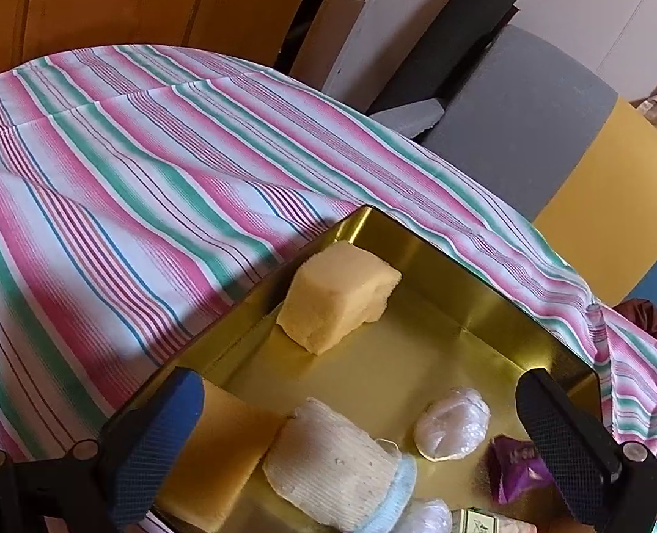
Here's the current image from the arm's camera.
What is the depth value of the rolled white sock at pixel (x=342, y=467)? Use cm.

15.3

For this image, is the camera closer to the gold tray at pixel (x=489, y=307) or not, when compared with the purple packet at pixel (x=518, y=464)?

No

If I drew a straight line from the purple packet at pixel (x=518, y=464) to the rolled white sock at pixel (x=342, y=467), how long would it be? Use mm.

150

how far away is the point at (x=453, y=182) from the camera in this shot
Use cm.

49.2

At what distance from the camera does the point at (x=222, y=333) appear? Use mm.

197

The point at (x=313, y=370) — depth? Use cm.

24.2

